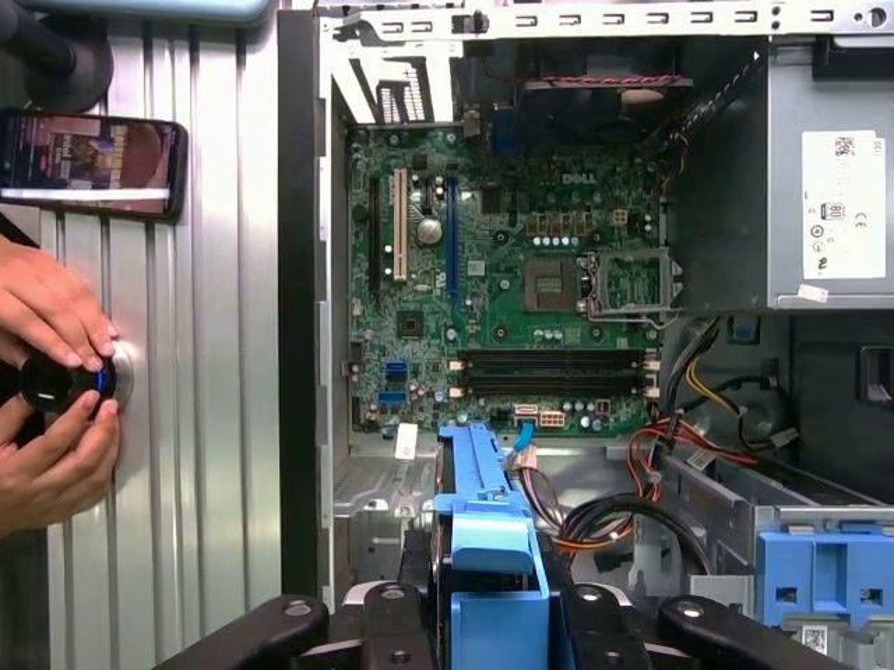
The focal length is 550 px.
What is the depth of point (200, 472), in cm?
47.0
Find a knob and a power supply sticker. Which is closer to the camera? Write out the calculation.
Knob: pixel (60, 384), depth ≈ 42.3 cm
Power supply sticker: pixel (841, 203), depth ≈ 29.0 cm
Compare the depths: 29.0 < 42.3
Closer to the camera: power supply sticker
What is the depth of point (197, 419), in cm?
46.9
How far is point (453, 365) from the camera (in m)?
0.421
